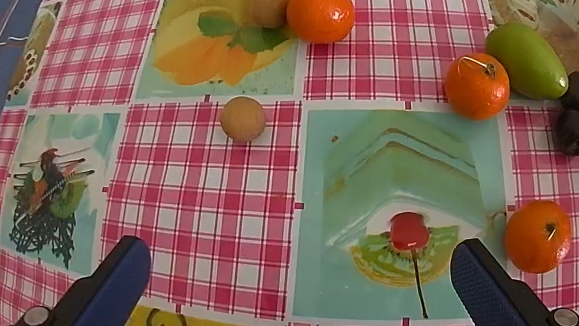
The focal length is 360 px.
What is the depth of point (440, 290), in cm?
16.4
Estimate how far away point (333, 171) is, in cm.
19.7
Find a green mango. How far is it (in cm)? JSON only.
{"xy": [532, 64], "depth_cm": 17.0}
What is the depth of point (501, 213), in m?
0.173
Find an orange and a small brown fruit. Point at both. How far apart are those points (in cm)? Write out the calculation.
Orange: at (319, 8), depth ~ 20.1 cm
Small brown fruit: at (243, 114), depth ~ 19.7 cm
Gap in the image plane ~ 7.5 cm
Depth gap = 20.1 - 19.7 = 0.4 cm
Distance = sqrt(gap in the image plane**2 + depth gap**2) = sqrt(7.5**2 + 0.4**2) = 7.5 cm
